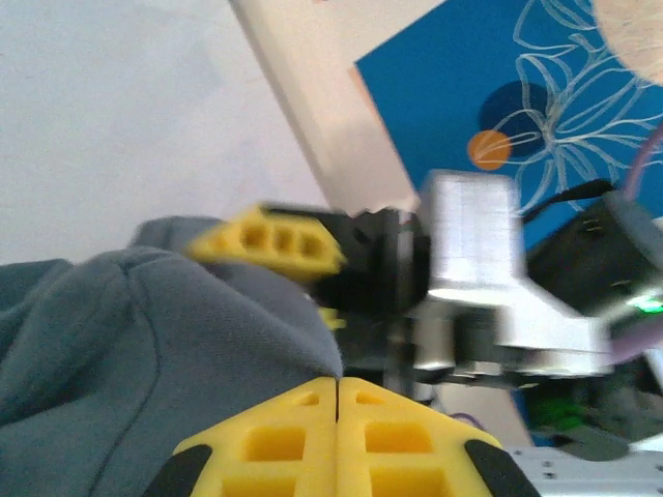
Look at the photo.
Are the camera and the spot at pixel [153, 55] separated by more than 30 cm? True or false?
True.
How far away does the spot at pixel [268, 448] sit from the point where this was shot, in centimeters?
7 cm.
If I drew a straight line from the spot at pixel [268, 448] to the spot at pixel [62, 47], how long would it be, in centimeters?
44 cm.
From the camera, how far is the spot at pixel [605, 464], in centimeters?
37 cm.
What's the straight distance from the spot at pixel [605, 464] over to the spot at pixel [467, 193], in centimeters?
39 cm.
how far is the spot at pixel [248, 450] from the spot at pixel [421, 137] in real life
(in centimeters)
65 cm.
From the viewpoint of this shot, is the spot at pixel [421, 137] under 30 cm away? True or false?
False.
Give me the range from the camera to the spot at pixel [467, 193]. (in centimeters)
12 cm.
